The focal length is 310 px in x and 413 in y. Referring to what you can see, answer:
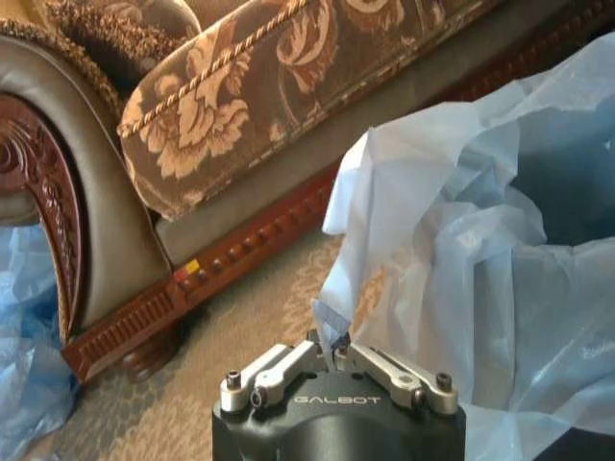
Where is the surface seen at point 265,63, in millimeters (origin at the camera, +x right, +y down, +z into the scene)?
(-90, -247, 606)

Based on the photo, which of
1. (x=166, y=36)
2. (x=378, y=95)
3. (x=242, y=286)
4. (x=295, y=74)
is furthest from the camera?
(x=242, y=286)

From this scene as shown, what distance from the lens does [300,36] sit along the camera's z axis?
2.014 ft

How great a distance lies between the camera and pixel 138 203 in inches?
25.93

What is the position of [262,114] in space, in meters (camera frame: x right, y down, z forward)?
(-0.097, -0.176, 0.616)

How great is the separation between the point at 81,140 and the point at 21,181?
116mm

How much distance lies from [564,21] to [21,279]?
1.591 m

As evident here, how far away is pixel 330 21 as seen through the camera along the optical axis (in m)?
0.622

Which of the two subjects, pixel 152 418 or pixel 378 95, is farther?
pixel 378 95

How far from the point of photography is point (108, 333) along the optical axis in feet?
2.280

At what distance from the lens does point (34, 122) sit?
577 mm

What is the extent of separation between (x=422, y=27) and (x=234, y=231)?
53.4 cm

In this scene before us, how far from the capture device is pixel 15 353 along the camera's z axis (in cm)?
75.7

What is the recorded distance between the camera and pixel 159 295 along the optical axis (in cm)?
71.4

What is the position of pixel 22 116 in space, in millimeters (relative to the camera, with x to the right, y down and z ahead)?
(-530, -161, 571)

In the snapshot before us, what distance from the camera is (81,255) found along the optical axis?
2.124 feet

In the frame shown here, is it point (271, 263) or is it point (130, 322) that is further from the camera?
point (271, 263)

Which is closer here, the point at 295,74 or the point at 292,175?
the point at 295,74

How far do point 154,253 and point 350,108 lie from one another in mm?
516

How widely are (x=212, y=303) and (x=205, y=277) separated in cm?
18.8

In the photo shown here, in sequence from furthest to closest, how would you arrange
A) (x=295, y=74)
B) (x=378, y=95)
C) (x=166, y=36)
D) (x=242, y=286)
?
1. (x=242, y=286)
2. (x=378, y=95)
3. (x=166, y=36)
4. (x=295, y=74)

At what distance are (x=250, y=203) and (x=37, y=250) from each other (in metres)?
0.637

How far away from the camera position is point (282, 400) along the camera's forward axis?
0.126 m
